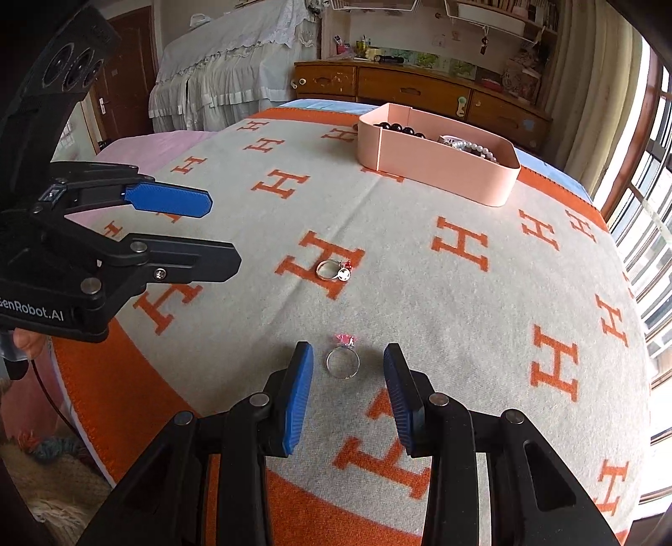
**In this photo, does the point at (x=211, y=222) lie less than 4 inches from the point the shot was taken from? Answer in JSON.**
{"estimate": false}

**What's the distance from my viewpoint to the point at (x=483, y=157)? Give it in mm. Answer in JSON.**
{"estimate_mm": 240}

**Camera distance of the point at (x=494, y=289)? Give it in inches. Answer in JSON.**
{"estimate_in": 6.0}

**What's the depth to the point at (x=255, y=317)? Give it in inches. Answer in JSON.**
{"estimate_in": 5.4}

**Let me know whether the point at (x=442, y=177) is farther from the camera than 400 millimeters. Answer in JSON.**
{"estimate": false}

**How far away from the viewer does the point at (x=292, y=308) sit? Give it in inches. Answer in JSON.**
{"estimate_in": 5.6}

